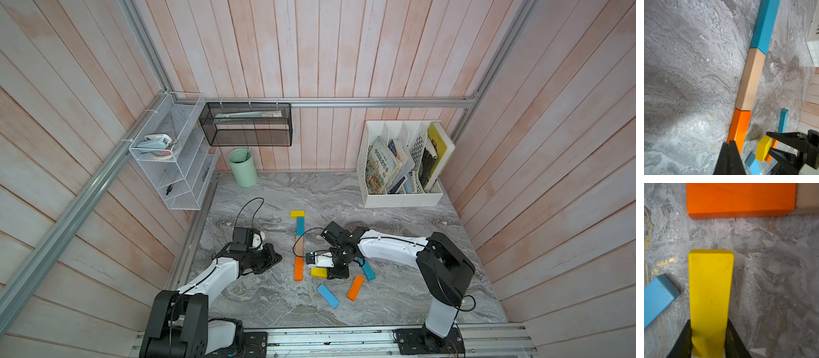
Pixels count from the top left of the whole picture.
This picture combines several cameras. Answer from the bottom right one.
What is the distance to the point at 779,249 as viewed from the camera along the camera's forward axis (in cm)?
11.1

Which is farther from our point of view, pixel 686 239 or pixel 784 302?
pixel 784 302

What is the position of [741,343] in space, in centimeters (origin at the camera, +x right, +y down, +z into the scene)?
(0.6, 4.5, 6.8)

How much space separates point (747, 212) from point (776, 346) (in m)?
0.134

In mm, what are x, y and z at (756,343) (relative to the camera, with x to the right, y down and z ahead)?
(27, 77, 120)

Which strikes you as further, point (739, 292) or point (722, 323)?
point (739, 292)

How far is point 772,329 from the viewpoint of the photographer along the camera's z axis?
120mm

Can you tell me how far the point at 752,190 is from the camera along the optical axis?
8.6 cm

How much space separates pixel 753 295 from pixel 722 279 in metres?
0.056

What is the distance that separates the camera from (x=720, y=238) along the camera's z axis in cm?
10.0

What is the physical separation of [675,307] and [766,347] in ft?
0.366

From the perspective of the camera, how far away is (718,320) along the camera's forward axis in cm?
7.7

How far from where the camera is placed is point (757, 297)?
114 millimetres

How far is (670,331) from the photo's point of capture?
0.103m

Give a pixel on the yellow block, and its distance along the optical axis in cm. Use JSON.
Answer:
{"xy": [710, 281], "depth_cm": 6.6}

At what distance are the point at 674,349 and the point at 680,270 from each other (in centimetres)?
6.5

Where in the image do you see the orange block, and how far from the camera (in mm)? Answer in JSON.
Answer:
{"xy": [739, 198], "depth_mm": 85}

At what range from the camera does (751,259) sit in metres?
0.108

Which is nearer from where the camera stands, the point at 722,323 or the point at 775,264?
the point at 722,323
